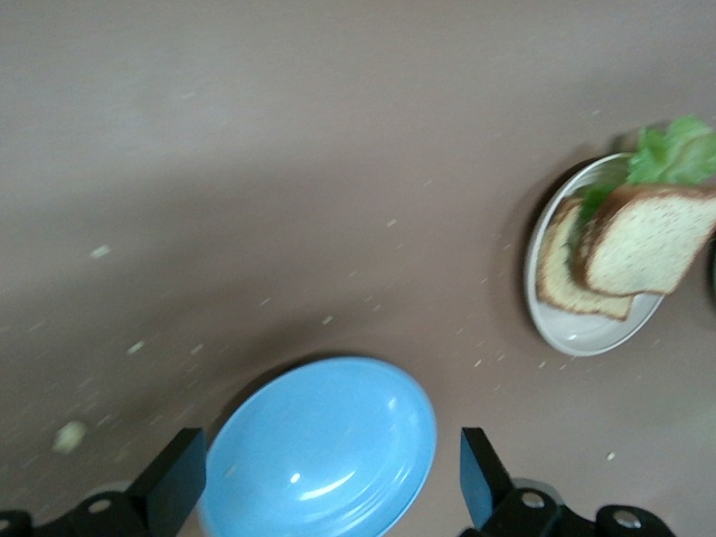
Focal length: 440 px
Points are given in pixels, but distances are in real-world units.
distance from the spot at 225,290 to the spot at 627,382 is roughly 48.5 cm
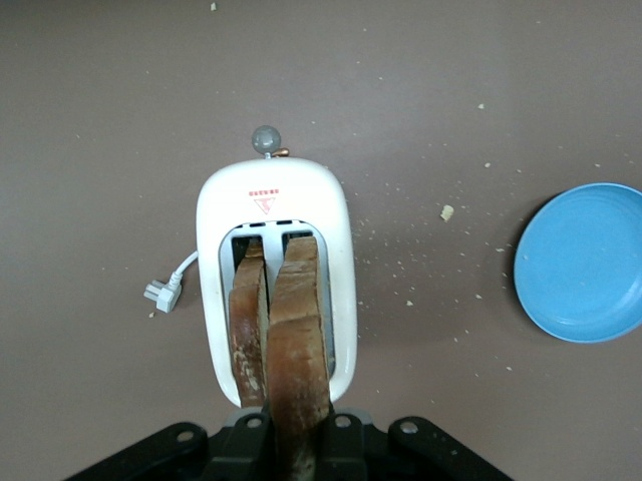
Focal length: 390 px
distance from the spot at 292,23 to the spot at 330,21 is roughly 4.4 cm
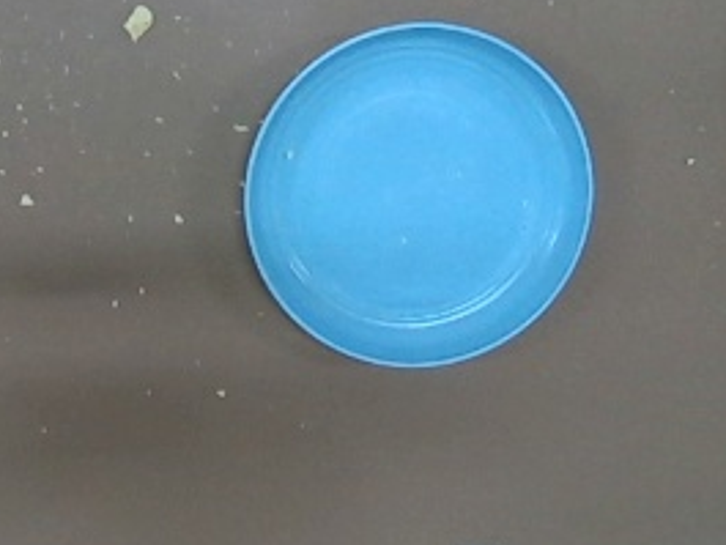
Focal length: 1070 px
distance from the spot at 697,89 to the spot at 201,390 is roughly 34.2 cm
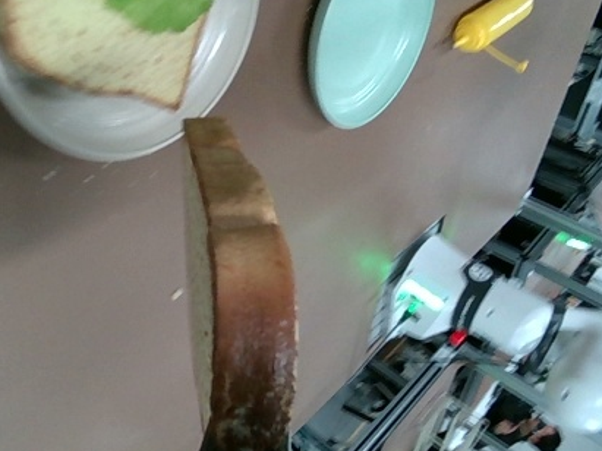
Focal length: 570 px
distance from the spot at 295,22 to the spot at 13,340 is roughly 35.4 cm
